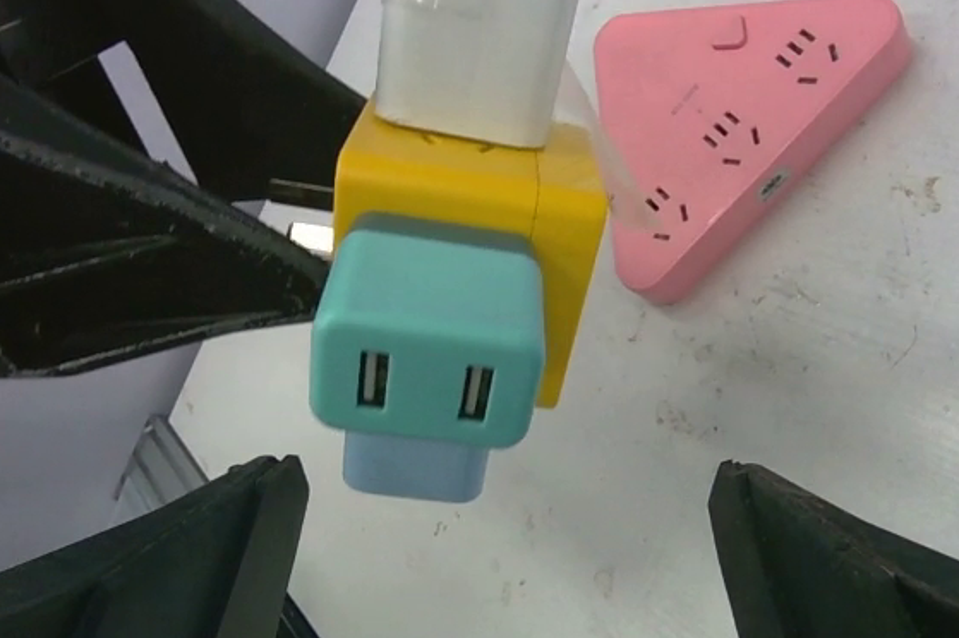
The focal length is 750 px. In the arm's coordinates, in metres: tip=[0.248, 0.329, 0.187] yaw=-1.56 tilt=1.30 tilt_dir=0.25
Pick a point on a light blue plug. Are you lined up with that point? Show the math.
Light blue plug: at (428, 349)
Where the gripper would land if lowered vertically: (506, 474)
Gap right in the picture: about 0.012 m, ignoring height (the point only appears left of the landing spot because of the viewpoint)
Gap up in the picture: about 0.014 m
Picture right, in the arm's axes = (cos(yaw), sin(yaw)) = (cos(-1.56), sin(-1.56)) = (0.011, -1.000)
Picture up, in the arm's axes = (-sin(yaw), cos(yaw)) = (1.000, 0.011)
Move = gap right * picture right + gap up * picture up = 0.012 * (0.011, -1.000) + 0.014 * (1.000, 0.011) = (0.014, -0.012) m
New position = tip + move = (0.248, 0.329) + (0.014, -0.012) = (0.262, 0.317) m
Length of the move = sqrt(0.014^2 + (-0.012)^2) = 0.018 m
Lined up (within 0.02 m)? 0.018 < 0.02, so yes
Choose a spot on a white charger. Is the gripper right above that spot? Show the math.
White charger: at (479, 24)
Where the gripper would land if lowered vertically: (506, 474)
Gap right in the picture: about 0.011 m, ignoring height (the point only appears left of the landing spot because of the viewpoint)
Gap up in the picture: about 0.092 m
Picture right, in the arm's axes = (cos(yaw), sin(yaw)) = (cos(-1.56), sin(-1.56)) = (0.011, -1.000)
Picture up, in the arm's axes = (-sin(yaw), cos(yaw)) = (1.000, 0.011)
Move = gap right * picture right + gap up * picture up = 0.011 * (0.011, -1.000) + 0.092 * (1.000, 0.011) = (0.092, -0.010) m
New position = tip + move = (0.248, 0.329) + (0.092, -0.010) = (0.340, 0.319) m
Length of the move = sqrt(0.092^2 + (-0.010)^2) = 0.093 m
Lined up (within 0.02 m)? 0.093 >= 0.02, so no
